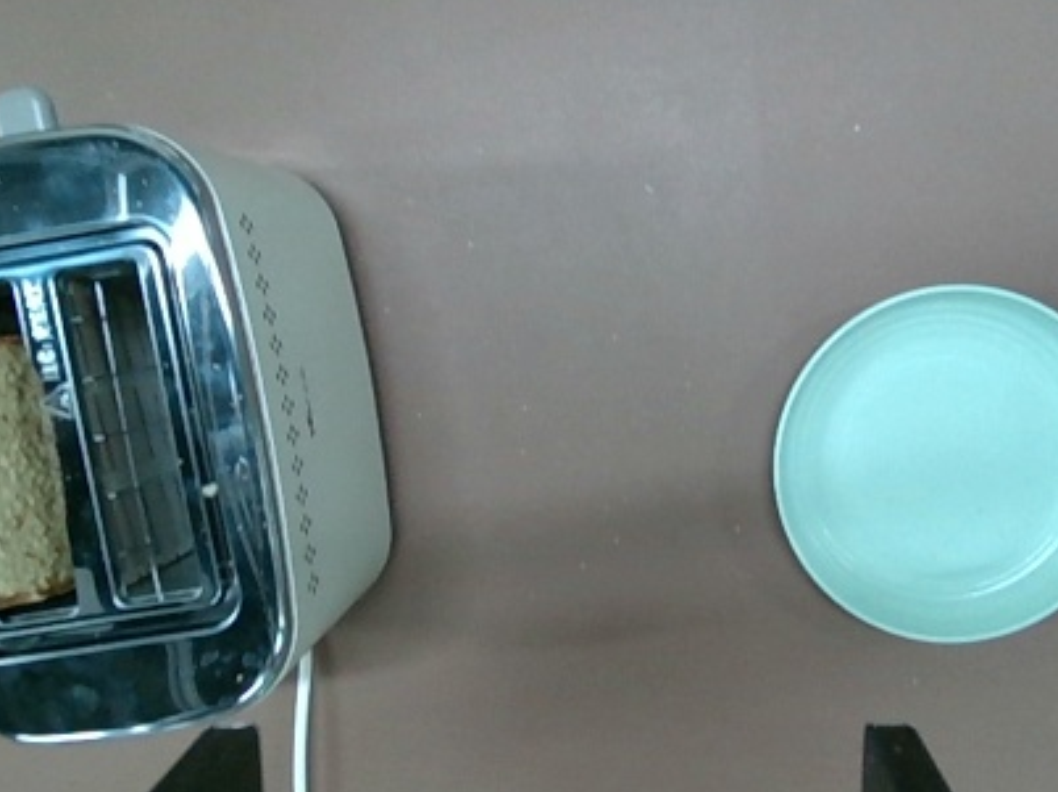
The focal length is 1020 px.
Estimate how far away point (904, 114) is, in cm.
56.8
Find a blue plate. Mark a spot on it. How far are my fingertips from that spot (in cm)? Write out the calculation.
Where the fingertips would meet: at (566, 746), depth ≈ 16.4 cm
Blue plate: at (956, 430), depth ≈ 57.4 cm
Forward = object depth - fingertip depth = 57.4 - 16.4 = 41.0 cm
Right of the fingertips ≈ 19.4 cm
Down from the fingertips ≈ -2.4 cm
Total distance = √(forward² + right² + down²) = √(41.0² + 19.4² + (-2.4)²) = 45.4 cm
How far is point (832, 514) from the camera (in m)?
0.58
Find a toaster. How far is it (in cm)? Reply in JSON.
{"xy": [175, 282], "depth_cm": 40.4}
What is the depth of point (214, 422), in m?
0.41
